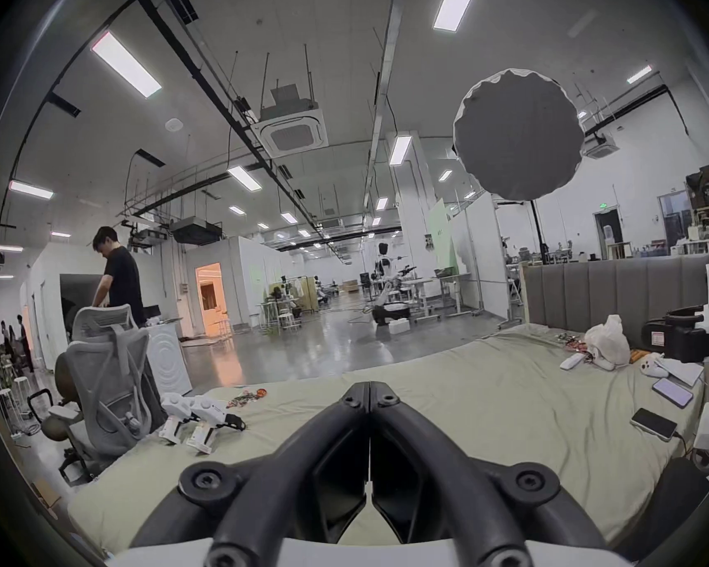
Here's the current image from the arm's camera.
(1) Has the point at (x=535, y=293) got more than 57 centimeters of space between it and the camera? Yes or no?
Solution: yes
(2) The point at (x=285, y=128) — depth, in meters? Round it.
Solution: 2.85 meters
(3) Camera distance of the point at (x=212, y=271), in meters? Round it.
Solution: 6.81 meters
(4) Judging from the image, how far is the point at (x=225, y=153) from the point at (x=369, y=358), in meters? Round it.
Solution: 6.19 meters
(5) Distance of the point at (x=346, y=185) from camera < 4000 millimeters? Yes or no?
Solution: no
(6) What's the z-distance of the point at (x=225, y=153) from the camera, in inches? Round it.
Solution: 201 inches
